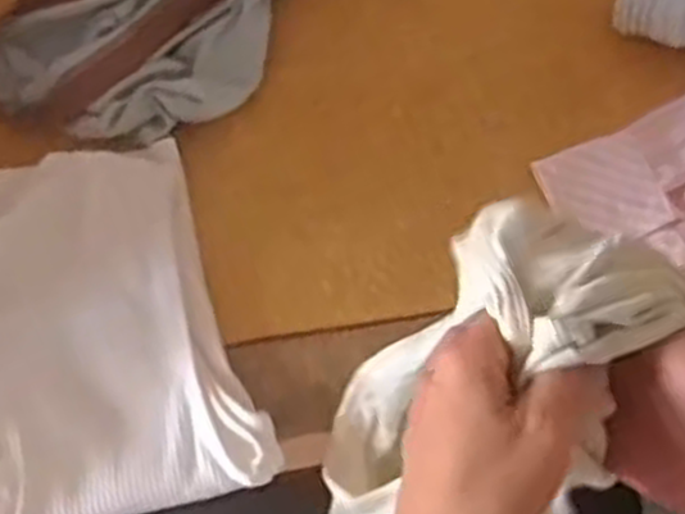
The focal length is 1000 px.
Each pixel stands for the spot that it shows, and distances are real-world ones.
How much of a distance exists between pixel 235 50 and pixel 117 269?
0.523ft

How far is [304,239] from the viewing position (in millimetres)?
625

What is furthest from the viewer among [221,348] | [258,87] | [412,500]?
[258,87]

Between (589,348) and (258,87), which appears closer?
(589,348)

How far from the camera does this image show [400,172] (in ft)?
2.09

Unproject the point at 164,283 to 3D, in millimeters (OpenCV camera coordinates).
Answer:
(-105, 16, 592)

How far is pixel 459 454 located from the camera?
1.184 feet

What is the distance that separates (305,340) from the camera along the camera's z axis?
59.7cm

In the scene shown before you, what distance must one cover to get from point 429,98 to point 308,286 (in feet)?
0.49

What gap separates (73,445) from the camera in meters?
0.56

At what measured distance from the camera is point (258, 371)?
0.59 m

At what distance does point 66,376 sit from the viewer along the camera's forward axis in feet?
1.88

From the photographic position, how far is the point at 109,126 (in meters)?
0.62

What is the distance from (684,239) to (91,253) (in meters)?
0.35

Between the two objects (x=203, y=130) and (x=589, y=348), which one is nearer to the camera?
(x=589, y=348)

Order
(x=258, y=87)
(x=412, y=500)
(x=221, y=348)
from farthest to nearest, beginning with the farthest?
1. (x=258, y=87)
2. (x=221, y=348)
3. (x=412, y=500)

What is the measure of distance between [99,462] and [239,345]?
103 mm

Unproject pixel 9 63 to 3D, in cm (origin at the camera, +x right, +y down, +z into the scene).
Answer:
(-21.2, -12.3, 64.5)

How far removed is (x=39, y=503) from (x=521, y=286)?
30.4 centimetres

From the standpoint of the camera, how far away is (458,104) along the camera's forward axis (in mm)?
656

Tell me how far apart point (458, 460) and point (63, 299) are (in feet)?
1.01

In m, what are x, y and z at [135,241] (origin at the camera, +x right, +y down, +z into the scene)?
(-0.123, -0.009, 0.598)
